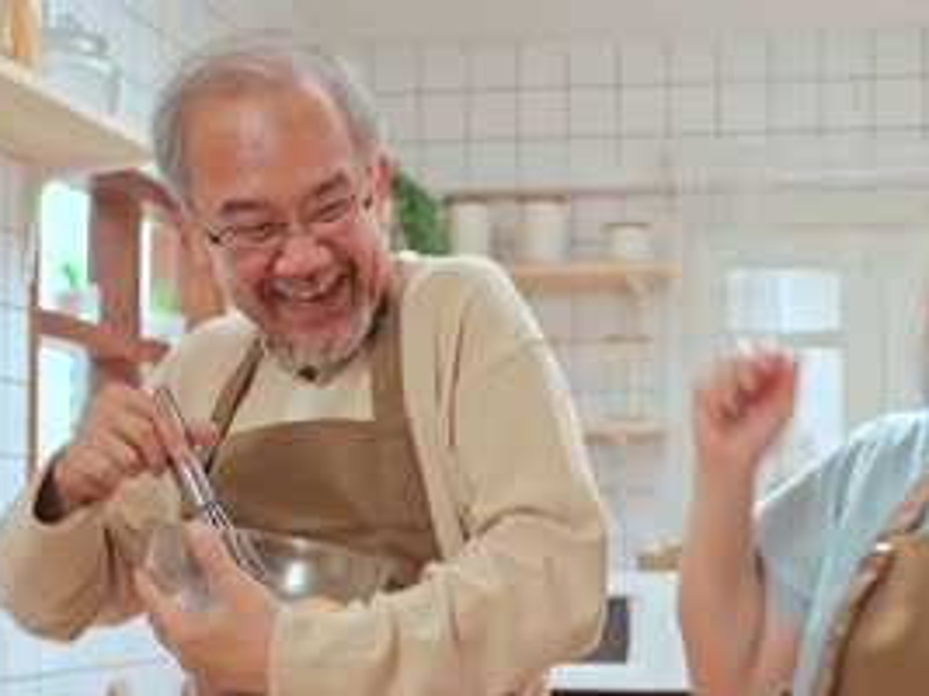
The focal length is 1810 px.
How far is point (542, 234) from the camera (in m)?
4.42
